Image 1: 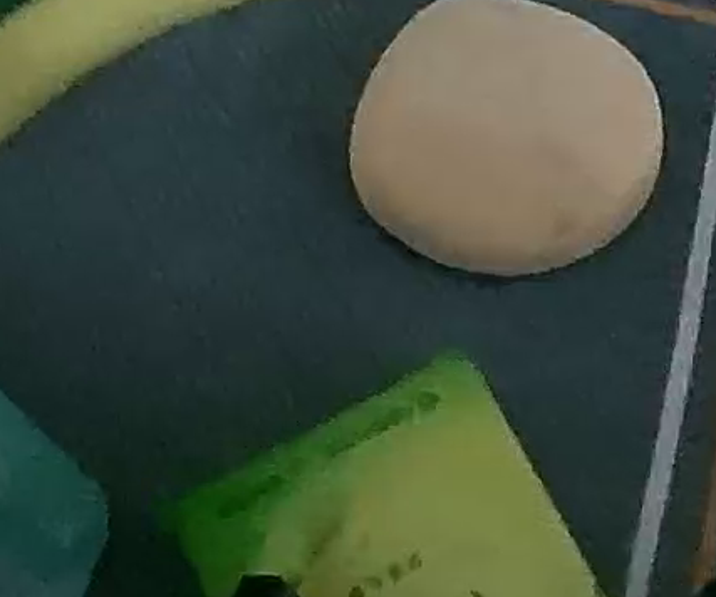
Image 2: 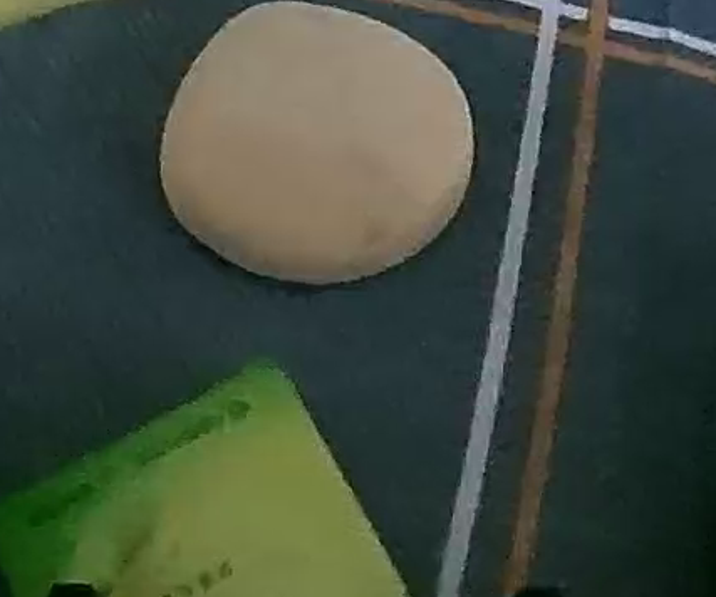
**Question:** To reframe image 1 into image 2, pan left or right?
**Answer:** right

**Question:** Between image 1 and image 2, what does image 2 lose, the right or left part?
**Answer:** left

